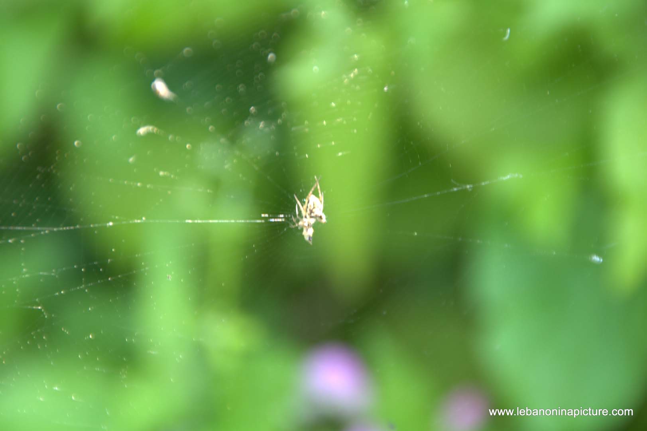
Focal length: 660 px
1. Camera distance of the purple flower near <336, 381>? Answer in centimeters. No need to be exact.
around 18 centimeters
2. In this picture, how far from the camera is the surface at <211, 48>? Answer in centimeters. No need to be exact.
around 18 centimeters
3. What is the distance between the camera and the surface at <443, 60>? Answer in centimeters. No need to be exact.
around 16 centimeters
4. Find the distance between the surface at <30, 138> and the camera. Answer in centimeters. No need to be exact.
around 18 centimeters
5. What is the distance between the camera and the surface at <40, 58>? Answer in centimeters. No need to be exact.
around 17 centimeters
